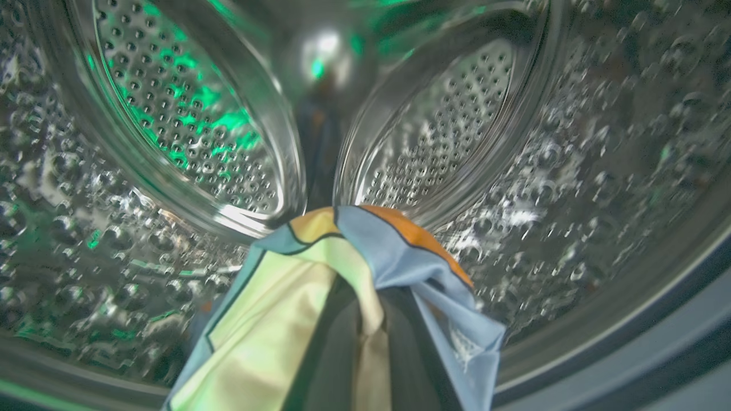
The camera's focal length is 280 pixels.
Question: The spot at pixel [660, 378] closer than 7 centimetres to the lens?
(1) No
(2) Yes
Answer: 1

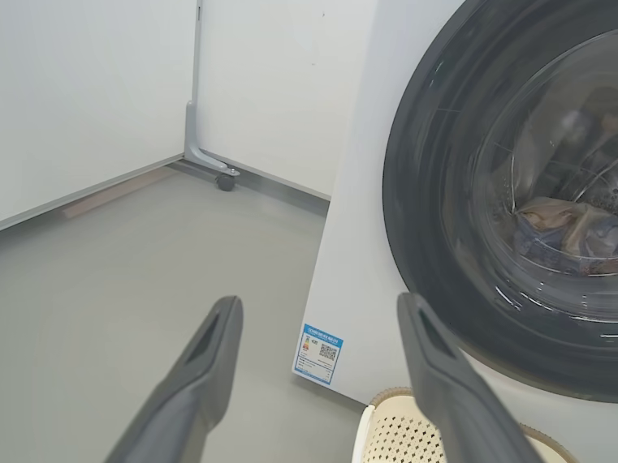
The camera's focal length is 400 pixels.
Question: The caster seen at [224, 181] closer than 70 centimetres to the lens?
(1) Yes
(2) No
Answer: 2

